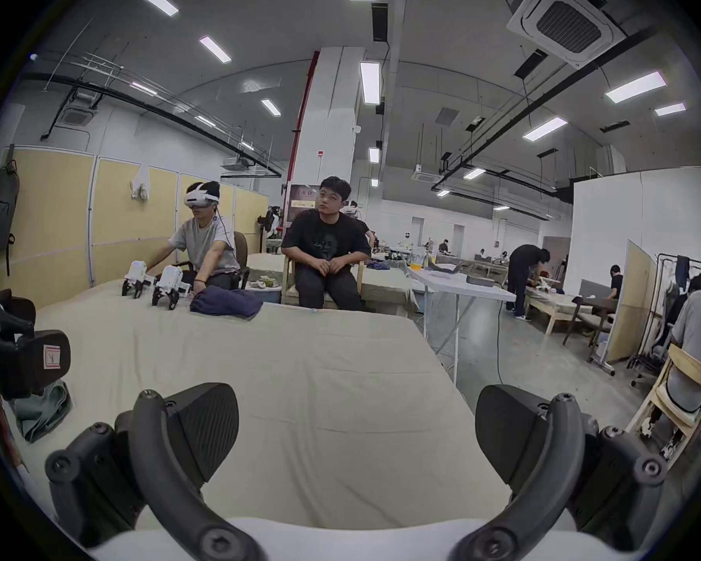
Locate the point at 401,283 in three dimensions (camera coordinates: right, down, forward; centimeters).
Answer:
(46.1, 3.0, 197.7)

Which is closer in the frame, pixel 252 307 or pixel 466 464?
pixel 466 464

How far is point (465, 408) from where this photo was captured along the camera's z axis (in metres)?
0.451

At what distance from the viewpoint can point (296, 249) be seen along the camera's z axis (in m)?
1.431

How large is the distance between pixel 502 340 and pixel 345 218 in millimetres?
2134

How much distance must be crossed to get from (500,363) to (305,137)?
4.644 m

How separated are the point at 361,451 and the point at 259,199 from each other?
3670mm

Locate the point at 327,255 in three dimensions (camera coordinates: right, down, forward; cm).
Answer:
(-16.2, -17.5, 153.0)

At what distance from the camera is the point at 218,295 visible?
854mm

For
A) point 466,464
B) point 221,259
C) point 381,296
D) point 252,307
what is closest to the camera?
point 466,464

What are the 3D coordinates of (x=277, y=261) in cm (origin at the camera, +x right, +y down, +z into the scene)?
(-83.7, -21.6, 245.0)

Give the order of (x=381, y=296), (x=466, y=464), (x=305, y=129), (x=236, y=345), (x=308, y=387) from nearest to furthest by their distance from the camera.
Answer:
(x=466, y=464) → (x=308, y=387) → (x=236, y=345) → (x=381, y=296) → (x=305, y=129)

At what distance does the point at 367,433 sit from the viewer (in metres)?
0.381

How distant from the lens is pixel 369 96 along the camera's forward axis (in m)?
3.046

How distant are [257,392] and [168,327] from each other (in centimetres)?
51.1

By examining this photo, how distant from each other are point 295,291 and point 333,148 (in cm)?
343.2

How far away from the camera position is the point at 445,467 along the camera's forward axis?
288 millimetres

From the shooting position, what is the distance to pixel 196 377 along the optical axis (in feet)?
1.472

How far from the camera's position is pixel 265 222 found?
3259mm

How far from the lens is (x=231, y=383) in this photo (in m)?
0.466

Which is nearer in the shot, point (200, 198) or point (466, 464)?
point (466, 464)

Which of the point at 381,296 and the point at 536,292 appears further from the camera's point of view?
the point at 536,292

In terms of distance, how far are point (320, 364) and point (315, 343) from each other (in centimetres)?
13.5
